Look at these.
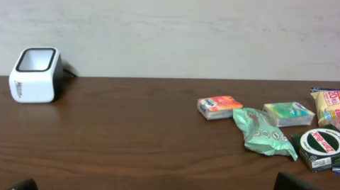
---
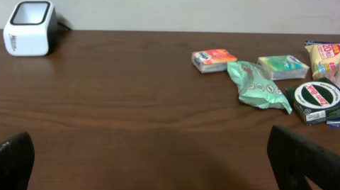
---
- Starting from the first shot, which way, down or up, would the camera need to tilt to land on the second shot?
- down
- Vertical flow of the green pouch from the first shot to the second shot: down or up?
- up
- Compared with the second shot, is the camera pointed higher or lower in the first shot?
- higher
